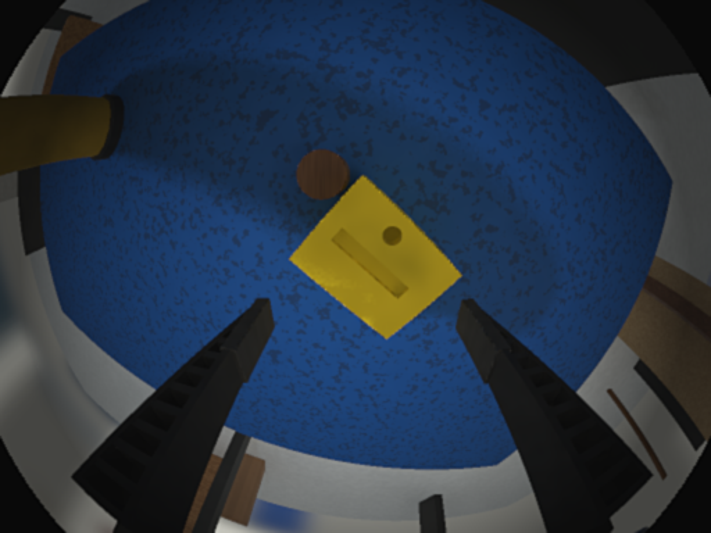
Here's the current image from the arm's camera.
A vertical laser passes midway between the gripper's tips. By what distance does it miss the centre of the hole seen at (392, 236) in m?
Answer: 0.038
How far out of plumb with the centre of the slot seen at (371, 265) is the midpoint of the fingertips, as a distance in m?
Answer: 0.017
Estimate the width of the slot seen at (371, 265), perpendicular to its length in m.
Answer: 0.010
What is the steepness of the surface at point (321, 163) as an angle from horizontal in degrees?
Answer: 0
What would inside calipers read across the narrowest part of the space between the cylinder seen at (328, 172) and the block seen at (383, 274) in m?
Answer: 0.005
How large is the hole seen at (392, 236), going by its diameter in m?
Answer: 0.011
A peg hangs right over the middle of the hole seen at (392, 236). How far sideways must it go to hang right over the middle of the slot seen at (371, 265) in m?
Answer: 0.021
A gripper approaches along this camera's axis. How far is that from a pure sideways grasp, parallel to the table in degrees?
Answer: 69
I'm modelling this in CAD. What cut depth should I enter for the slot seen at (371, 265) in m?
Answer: 0.005
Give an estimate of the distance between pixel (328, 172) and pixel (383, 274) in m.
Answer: 0.078
